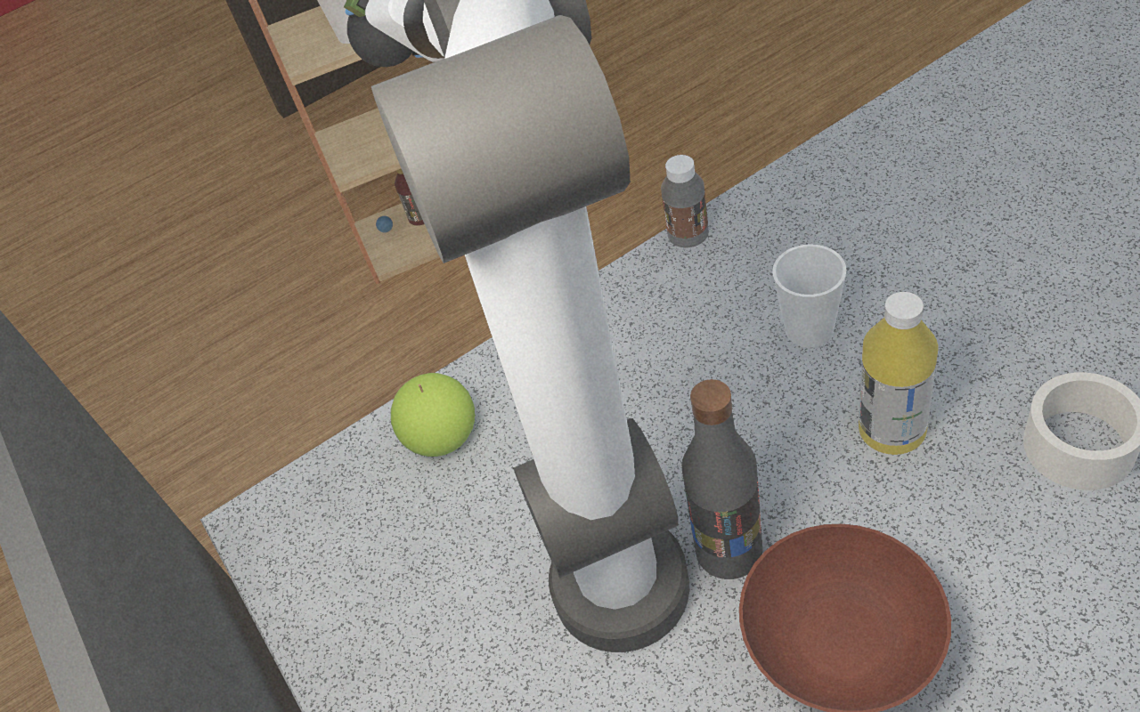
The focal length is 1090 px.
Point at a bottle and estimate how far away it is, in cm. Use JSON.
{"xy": [897, 377], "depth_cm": 92.7}
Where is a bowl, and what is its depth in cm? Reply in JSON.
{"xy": [844, 618], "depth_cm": 91.8}
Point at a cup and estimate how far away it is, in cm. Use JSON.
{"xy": [810, 278], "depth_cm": 110.4}
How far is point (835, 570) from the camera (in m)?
0.935
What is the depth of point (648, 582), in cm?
92.1
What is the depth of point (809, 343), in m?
1.103
